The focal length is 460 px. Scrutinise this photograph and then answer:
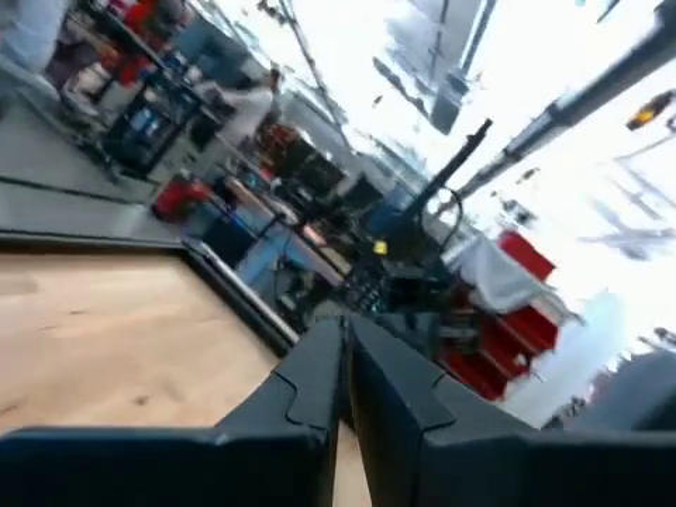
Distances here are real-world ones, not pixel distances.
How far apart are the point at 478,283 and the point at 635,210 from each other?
3.249 meters

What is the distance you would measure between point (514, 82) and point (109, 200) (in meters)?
2.716

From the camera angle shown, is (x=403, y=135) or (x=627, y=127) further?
(x=403, y=135)

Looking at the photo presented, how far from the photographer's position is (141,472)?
0.107 feet

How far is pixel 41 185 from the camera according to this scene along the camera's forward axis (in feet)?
7.170

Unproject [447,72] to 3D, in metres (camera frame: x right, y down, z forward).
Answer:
(0.801, -1.343, 3.468)

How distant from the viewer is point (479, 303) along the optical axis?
2.058ft

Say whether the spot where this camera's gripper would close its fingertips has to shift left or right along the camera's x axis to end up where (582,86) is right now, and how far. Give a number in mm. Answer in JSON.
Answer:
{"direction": "right", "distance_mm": 1274}

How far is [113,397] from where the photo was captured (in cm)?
36.3

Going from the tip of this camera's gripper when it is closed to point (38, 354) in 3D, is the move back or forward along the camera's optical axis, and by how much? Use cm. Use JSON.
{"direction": "forward", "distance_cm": 23.0}

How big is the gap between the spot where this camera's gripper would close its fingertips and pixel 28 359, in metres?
0.329

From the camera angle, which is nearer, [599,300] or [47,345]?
[47,345]

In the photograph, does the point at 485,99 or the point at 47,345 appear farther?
the point at 485,99

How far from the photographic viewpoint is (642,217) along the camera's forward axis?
328.9 cm

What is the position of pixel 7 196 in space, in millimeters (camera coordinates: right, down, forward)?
(-1447, -251, 1863)

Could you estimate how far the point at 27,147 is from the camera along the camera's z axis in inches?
93.49

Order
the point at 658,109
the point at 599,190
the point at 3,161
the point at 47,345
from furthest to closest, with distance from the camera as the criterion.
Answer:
the point at 599,190 → the point at 658,109 → the point at 3,161 → the point at 47,345

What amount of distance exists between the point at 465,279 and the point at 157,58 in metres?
3.297

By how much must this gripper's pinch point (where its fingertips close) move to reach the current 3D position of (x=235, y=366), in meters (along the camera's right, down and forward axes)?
(-0.128, 0.121, 0.448)

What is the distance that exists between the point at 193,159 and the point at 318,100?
3.615ft

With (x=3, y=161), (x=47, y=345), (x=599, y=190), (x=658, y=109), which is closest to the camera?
(x=47, y=345)

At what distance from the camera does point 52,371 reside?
0.337 meters

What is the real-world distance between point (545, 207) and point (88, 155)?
337.5 centimetres

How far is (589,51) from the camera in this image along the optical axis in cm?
259.4

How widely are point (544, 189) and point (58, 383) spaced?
12.224ft

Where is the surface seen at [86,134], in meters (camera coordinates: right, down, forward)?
(-1.866, -0.885, 3.220)

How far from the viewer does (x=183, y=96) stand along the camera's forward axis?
10.892ft
